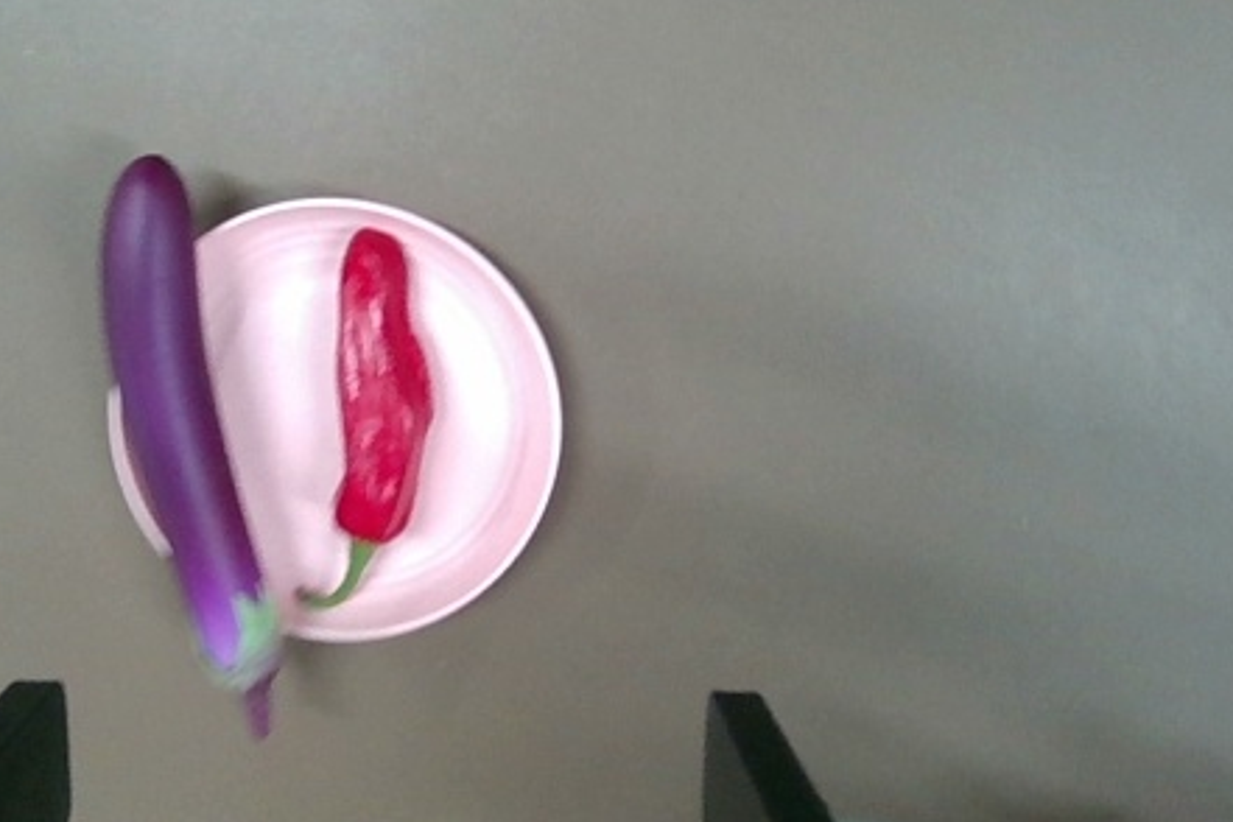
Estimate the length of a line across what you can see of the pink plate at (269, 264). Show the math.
Real size: about 19.1 cm
Opposite edges: (339, 200), (443, 615)
Size in pixels = sqrt((443 - 339)^2 + (615 - 200)^2) = 428 px
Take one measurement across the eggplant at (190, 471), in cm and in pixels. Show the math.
Real size: about 22.3 cm
Opposite edges: (125, 172), (238, 691)
Size in pixels = sqrt((238 - 125)^2 + (691 - 172)^2) = 531 px
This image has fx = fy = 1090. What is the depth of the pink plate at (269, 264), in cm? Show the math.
Distance from the camera = focal length * real size / size in pixels = 1090 * 19.1 / 428 = 48.6 cm
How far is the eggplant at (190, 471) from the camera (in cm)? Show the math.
Distance from the camera = focal length * real size / size in pixels = 1090 * 22.3 / 531 = 45.8 cm
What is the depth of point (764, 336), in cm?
47.5
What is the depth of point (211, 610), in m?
0.459
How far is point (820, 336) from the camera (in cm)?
47.3
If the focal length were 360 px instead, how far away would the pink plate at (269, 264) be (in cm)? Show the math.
Distance from the camera = focal length * real size / size in pixels = 360 * 19.1 / 428 = 16.1 cm
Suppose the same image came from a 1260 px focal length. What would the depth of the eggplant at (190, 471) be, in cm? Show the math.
Distance from the camera = focal length * real size / size in pixels = 1260 * 22.3 / 531 = 52.9 cm
